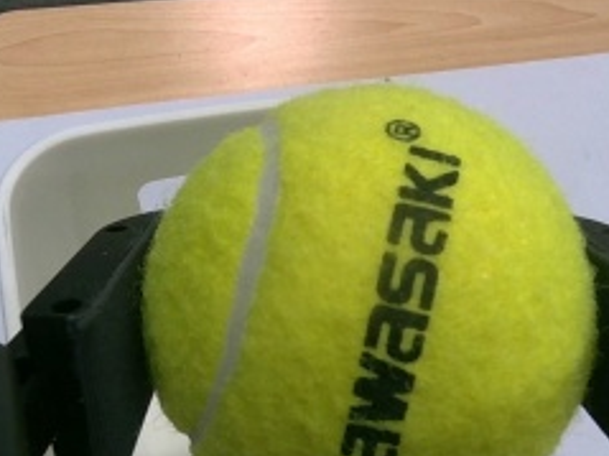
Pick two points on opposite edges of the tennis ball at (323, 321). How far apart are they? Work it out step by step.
Physical span ≈ 6.6 cm
Edges: (149, 343), (591, 288)
Span in the image = √((591 − 149)² + (343 − 288)²) = 445 px
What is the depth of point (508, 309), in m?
0.070
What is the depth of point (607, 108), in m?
0.292
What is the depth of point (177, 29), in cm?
31.2
